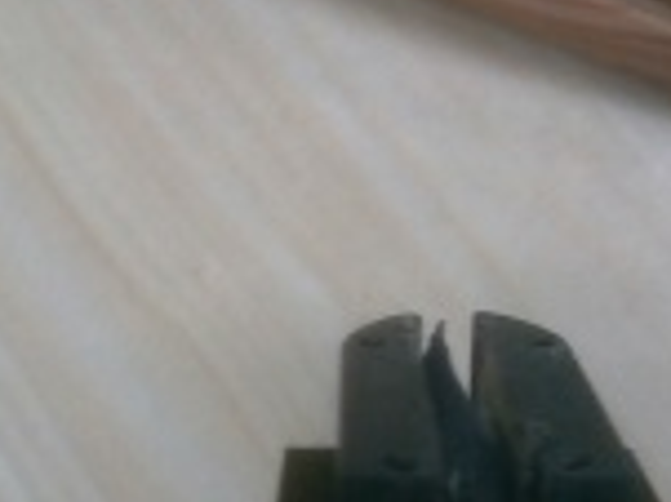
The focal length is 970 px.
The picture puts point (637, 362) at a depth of 13.6 centimeters.
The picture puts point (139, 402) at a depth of 14.2 centimeters.
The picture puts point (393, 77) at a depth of 14.7 centimeters.
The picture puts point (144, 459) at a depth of 14.0 centimeters.
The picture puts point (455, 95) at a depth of 14.5 centimeters.
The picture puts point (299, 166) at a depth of 14.6 centimeters.
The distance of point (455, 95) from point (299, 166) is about 2.5 centimeters.
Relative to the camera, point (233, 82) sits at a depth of 14.9 centimeters.
